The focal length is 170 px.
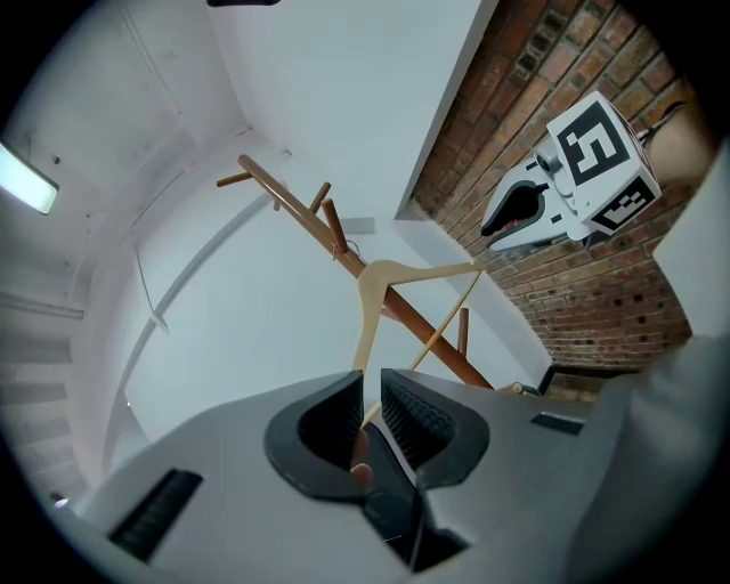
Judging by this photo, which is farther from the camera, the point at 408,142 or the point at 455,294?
the point at 455,294

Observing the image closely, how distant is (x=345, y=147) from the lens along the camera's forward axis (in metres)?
0.625

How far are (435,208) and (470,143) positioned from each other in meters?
0.344

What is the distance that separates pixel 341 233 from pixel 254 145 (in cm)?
140.5

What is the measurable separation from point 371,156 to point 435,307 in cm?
68.7

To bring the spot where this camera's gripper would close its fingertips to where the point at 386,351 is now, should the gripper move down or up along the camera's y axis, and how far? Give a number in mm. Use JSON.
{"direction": "down", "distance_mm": 240}

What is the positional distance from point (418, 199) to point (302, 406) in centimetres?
90.2

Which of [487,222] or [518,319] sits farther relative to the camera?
[518,319]

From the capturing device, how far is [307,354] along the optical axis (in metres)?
0.757

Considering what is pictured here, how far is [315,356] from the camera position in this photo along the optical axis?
759 mm

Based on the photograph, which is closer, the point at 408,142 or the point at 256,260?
the point at 408,142

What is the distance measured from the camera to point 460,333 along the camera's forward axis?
0.282m

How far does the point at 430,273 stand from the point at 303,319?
66.1 cm

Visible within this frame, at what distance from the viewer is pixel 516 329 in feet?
2.421

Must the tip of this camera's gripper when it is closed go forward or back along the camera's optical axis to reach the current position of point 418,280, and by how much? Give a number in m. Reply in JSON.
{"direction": "forward", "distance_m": 0.176}

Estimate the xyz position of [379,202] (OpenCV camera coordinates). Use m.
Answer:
(0.060, -0.426, 0.780)

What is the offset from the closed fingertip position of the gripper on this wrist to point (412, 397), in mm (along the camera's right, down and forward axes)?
(15, 1, -33)

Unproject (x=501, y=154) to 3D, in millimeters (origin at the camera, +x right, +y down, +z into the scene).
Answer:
(402, -407, 354)

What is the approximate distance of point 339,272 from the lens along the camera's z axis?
841 millimetres

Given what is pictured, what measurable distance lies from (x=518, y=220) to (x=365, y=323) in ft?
0.814

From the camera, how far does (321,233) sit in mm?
291

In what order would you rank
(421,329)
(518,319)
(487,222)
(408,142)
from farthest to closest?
(518,319) → (408,142) → (421,329) → (487,222)

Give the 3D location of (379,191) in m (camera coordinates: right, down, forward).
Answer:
(0.056, -0.450, 0.716)

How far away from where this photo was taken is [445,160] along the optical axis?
511 millimetres

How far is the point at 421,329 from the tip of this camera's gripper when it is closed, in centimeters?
17.9

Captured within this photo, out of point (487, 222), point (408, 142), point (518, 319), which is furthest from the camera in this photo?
point (518, 319)

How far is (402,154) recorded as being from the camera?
19.15 inches
